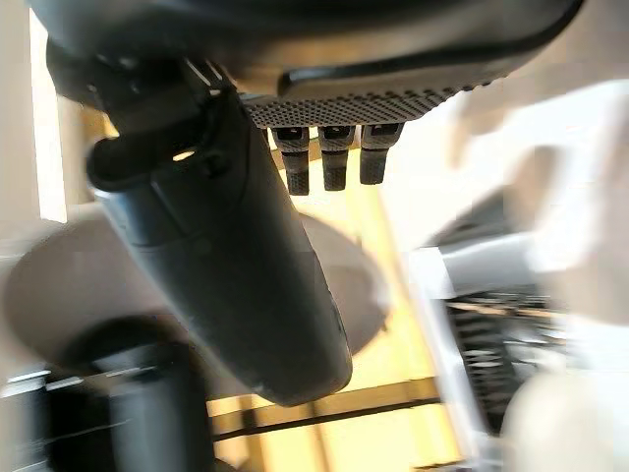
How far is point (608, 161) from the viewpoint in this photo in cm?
10.5

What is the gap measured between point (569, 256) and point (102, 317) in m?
0.228

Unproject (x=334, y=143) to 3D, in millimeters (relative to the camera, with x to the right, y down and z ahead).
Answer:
(9, -49, 143)

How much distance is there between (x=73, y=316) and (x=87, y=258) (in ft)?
0.127

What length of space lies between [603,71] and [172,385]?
202mm

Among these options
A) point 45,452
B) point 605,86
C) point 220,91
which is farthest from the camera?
point 45,452

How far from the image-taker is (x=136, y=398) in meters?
0.130

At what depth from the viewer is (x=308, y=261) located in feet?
0.209

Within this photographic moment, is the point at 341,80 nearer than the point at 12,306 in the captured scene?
Yes

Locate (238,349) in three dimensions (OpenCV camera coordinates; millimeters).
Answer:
(-16, 22, 63)

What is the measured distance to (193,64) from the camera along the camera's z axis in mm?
47

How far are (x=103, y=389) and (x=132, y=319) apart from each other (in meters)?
0.043

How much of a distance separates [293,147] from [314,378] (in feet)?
0.330

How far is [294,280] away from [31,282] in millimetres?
123

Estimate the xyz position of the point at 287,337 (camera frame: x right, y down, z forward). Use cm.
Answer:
(-0.6, 2.0, 6.5)

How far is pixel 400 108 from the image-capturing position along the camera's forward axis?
7.2 centimetres

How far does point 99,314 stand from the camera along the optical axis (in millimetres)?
152

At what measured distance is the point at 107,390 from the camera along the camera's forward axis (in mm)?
164

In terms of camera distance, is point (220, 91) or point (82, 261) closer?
point (220, 91)

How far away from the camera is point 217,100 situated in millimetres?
49

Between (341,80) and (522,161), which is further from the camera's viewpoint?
(522,161)

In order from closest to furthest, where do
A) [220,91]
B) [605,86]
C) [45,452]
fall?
[220,91] < [605,86] < [45,452]

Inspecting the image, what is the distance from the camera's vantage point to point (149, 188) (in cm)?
4.2
